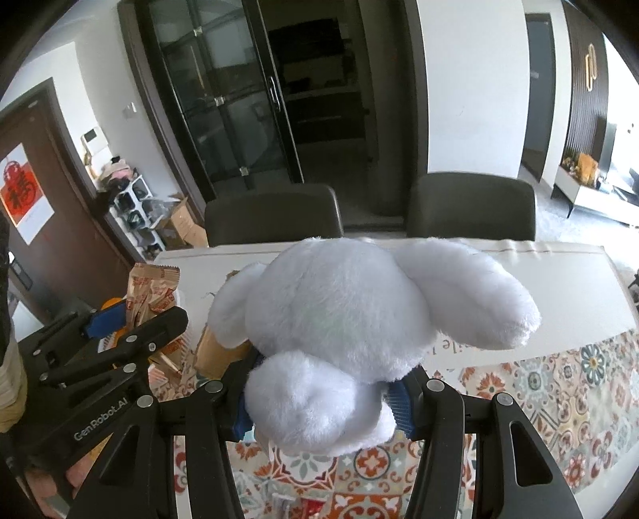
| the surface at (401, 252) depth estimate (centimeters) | 9 |
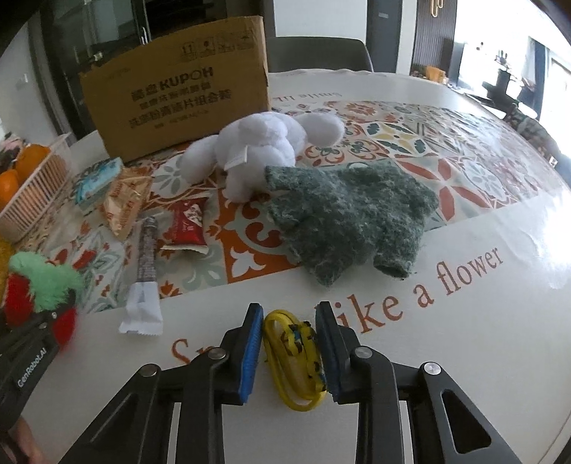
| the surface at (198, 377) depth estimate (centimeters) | 6 |
